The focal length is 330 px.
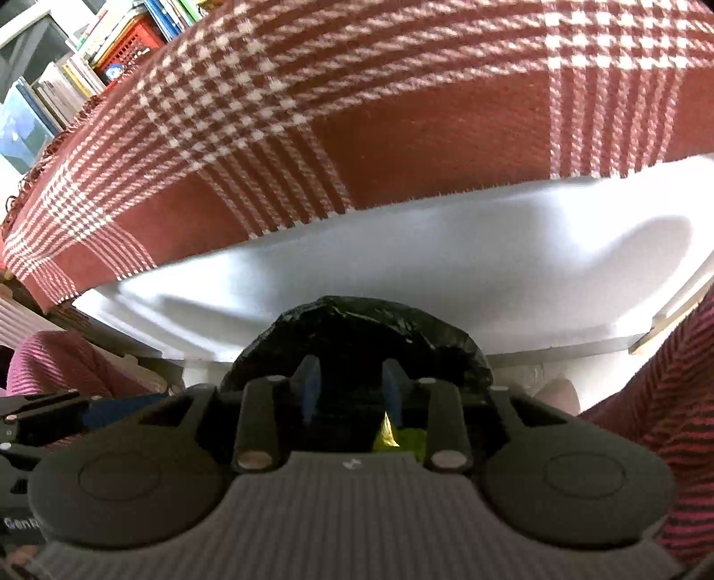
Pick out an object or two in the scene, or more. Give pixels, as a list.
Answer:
- yellow-green scrap (393,435)

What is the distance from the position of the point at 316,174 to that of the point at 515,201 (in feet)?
0.544

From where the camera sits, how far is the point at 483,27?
95 millimetres

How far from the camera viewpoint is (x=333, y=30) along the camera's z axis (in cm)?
10.7

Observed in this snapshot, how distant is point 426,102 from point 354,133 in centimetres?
3.9

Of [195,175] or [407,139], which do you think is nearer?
[407,139]

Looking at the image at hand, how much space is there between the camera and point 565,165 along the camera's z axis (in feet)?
0.483

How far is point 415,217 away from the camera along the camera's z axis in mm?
277

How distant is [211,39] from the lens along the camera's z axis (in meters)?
0.114

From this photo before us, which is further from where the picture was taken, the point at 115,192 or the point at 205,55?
the point at 115,192

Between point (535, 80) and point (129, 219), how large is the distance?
29.5cm

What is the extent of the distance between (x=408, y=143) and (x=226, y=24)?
0.355 feet

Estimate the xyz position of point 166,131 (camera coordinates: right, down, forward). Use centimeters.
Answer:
(-10.9, -8.9, 15.7)

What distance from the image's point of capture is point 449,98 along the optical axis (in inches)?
5.04

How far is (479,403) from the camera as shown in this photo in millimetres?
79

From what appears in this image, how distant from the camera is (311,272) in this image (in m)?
0.376

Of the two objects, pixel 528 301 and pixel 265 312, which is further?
pixel 265 312

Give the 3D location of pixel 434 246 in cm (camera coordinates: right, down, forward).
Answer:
(7.7, -3.7, 30.7)
